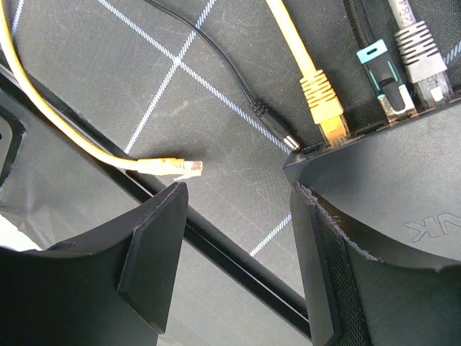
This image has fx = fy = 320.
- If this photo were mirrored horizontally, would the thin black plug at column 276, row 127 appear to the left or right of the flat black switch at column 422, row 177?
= right
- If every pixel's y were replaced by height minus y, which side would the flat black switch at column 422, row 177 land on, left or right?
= right
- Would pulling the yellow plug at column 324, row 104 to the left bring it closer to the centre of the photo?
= yes
